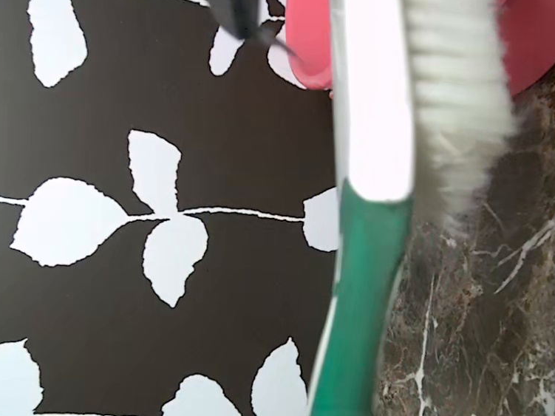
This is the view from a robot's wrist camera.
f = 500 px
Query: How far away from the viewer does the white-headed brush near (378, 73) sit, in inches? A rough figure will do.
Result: Close to 3 inches.
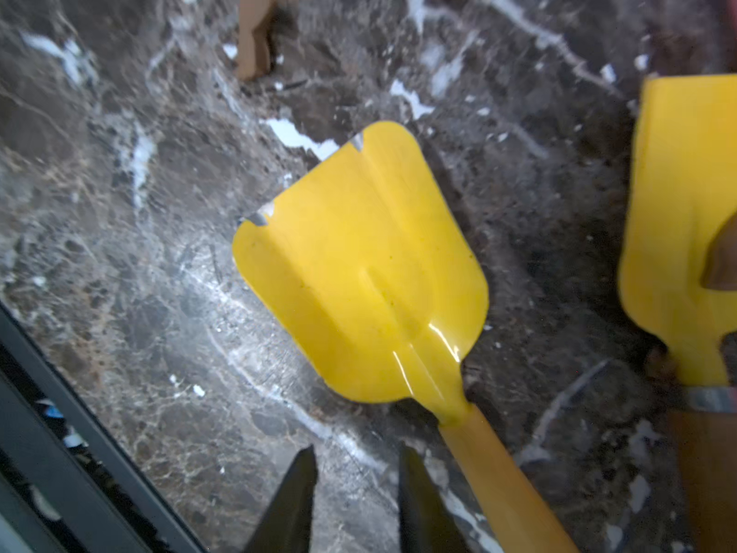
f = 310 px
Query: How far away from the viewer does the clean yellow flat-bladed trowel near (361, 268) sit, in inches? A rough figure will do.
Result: Close to 4 inches.
